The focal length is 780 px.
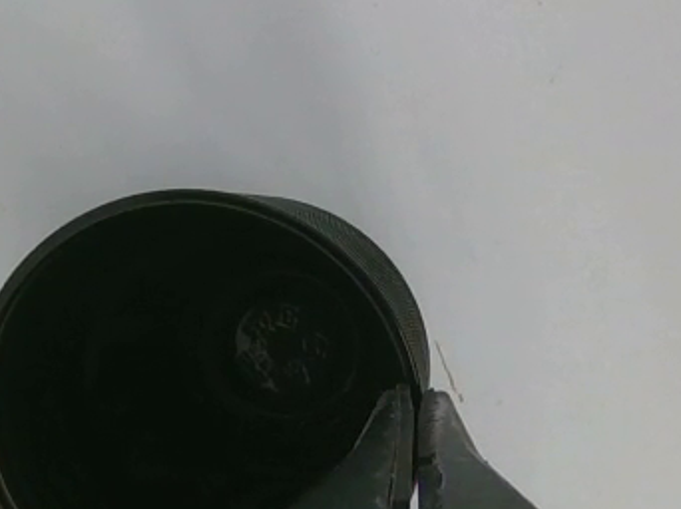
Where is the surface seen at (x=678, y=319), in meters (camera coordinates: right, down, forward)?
(0.126, 0.024, 0.277)

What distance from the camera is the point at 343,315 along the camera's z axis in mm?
256

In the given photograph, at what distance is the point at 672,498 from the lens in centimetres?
28.0

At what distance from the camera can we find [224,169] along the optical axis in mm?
297

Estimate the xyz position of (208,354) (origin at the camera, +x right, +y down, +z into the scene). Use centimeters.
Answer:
(-4.2, 3.2, 25.1)

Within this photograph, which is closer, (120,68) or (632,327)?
(632,327)

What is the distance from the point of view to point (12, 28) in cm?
30.6

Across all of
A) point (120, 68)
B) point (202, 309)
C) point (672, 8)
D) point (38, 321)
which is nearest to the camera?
point (38, 321)

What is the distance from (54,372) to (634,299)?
197 millimetres

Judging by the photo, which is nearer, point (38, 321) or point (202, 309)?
point (38, 321)

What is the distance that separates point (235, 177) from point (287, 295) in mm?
60

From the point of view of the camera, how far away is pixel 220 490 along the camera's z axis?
21.8cm

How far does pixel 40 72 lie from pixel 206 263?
119mm

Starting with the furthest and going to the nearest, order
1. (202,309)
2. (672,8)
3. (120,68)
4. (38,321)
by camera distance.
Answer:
(120,68) > (672,8) > (202,309) > (38,321)

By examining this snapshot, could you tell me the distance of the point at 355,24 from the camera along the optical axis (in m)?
0.29

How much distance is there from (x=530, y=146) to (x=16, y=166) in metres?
0.19

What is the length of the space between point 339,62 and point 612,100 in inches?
3.93

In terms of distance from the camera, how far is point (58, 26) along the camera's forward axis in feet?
0.99

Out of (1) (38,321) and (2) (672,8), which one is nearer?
(1) (38,321)

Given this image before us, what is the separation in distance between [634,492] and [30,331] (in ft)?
0.72

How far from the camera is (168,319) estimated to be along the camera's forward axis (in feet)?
0.77

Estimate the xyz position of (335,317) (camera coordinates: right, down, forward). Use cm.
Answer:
(-0.1, 2.1, 25.7)

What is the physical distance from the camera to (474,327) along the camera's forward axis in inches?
11.30
